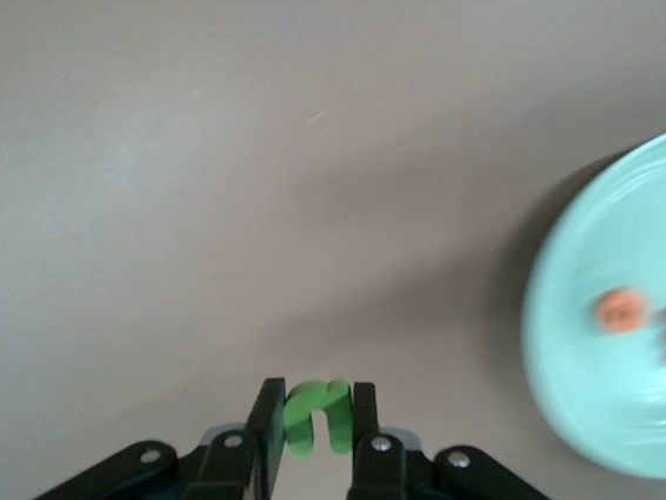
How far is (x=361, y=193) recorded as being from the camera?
0.24m

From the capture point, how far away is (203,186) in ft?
0.78

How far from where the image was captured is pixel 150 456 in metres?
0.11

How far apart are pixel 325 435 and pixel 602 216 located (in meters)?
0.20

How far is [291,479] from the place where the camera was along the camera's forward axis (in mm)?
273

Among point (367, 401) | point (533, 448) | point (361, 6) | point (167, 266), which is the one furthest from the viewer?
point (533, 448)

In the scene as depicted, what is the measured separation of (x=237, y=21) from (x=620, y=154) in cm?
21.2

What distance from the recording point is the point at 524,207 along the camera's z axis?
0.24 m

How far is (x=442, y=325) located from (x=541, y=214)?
0.269 ft

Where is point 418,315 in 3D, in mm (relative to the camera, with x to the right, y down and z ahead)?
(48, 36, 254)

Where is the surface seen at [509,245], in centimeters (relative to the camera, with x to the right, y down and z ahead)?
(9.7, -0.3, 24.7)

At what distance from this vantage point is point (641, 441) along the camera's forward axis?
263mm

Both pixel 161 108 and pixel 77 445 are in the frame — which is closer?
pixel 161 108

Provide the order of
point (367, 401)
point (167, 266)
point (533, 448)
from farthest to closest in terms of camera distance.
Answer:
point (533, 448) > point (167, 266) > point (367, 401)

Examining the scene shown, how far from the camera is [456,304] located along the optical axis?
0.831ft

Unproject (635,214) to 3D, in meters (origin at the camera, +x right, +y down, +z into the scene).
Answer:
(0.165, -0.019, 0.241)

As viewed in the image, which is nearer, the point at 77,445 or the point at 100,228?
the point at 100,228

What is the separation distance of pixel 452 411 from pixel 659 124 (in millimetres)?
196

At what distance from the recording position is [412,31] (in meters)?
0.23

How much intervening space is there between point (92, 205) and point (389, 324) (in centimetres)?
16.9

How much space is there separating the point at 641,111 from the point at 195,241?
0.812 ft

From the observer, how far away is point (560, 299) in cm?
24.8

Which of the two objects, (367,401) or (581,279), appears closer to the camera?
(367,401)
